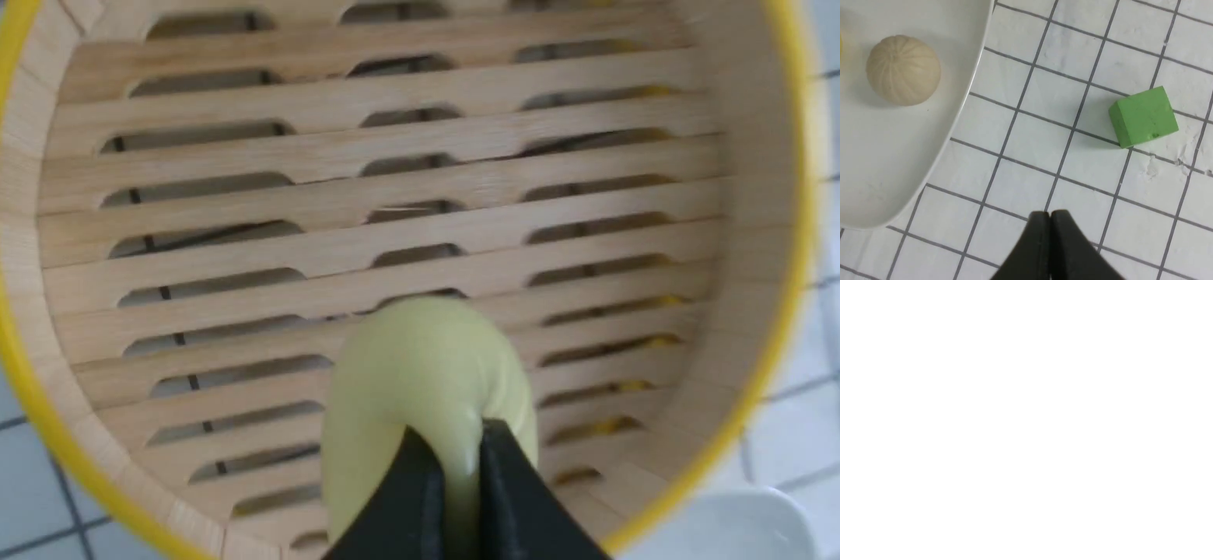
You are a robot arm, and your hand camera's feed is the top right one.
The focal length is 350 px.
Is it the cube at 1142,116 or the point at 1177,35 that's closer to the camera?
The cube at 1142,116 is in front.
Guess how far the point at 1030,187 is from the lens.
28.3 cm.
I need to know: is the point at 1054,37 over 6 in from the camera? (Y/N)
Y
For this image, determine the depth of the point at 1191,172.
Its depth is about 27.9 cm.
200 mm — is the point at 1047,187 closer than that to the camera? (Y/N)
N
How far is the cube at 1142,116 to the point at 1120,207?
approx 7.5 cm
